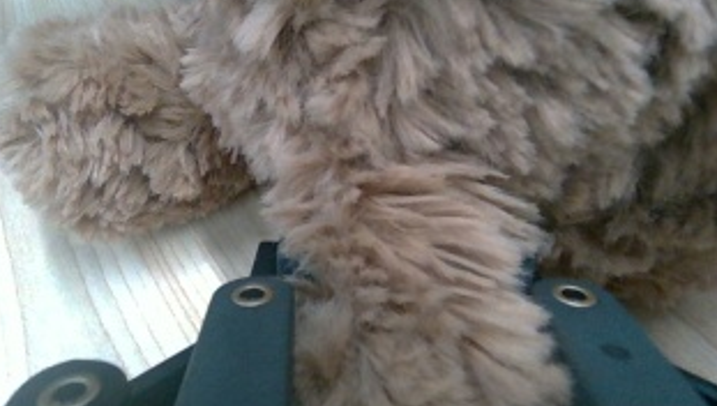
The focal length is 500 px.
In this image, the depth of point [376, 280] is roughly 71 mm.
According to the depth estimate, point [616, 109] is 71 mm from the camera.
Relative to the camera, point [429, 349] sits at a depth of 66 mm.
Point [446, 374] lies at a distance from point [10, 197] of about 161 mm.
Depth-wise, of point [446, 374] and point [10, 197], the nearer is point [446, 374].
